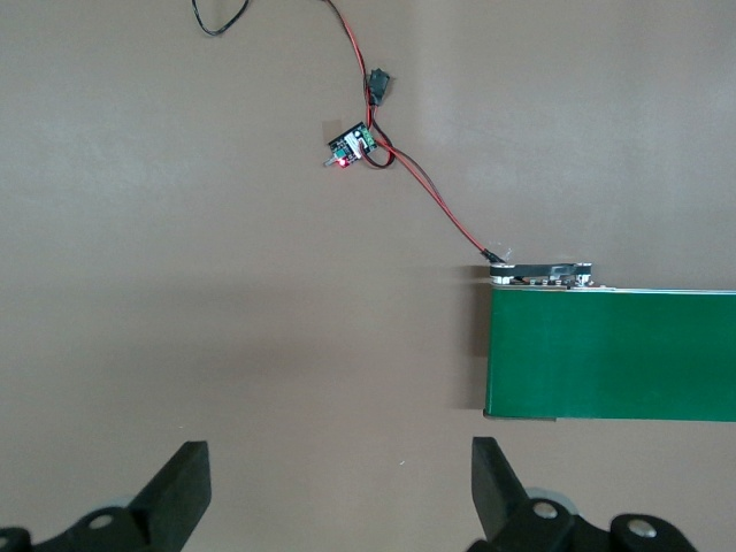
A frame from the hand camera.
- lens-to-point <129, 452> distance: 61.2 cm
- point <289, 41> compared to point <358, 536>, nearer: Point <289, 41>
- distance camera to point <319, 176>: 54.7 cm
- point <32, 177> depth from viewpoint: 56.0 cm
- point <137, 151> z distance from camera: 55.1 cm
- point <581, 97> depth estimate: 52.1 cm
- Distance (point <289, 41>, point <358, 536>): 65.2 cm
- point <32, 177> to point <319, 176> straight line: 36.6 cm
